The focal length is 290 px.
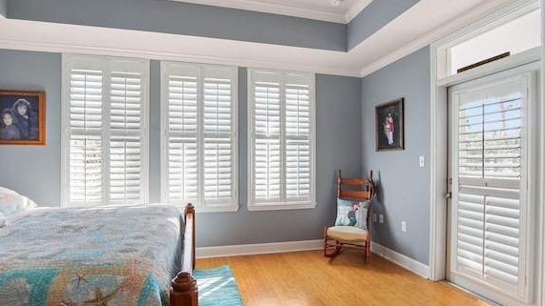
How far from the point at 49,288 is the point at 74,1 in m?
2.75

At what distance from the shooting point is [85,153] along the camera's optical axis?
316 cm

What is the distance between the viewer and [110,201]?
3212 millimetres

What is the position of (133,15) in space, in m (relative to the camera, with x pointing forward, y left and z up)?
(2.79, 1.36, 1.34)

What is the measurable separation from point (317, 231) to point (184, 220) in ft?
6.40

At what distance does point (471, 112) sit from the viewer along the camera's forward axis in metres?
2.65

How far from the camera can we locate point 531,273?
85.6 inches

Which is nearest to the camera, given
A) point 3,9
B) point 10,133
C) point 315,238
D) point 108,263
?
point 108,263

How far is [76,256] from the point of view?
1216 millimetres

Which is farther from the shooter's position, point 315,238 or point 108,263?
point 315,238

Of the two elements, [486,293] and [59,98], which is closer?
[486,293]

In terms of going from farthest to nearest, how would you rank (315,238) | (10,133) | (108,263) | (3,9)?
(315,238) → (10,133) → (3,9) → (108,263)

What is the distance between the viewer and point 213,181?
353 centimetres

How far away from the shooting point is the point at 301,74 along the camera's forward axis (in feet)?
12.7

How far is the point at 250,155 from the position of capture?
12.0 ft

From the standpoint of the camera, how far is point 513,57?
2.24 metres

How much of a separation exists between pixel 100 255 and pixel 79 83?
2661 mm

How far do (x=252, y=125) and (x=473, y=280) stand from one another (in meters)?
2.78

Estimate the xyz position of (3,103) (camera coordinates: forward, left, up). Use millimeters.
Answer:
(2957, 2835, 521)

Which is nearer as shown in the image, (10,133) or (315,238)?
(10,133)

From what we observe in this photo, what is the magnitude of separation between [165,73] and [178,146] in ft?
2.86

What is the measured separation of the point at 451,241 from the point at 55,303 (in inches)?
124

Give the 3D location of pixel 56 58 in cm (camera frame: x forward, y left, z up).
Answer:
(310, 236, 103)
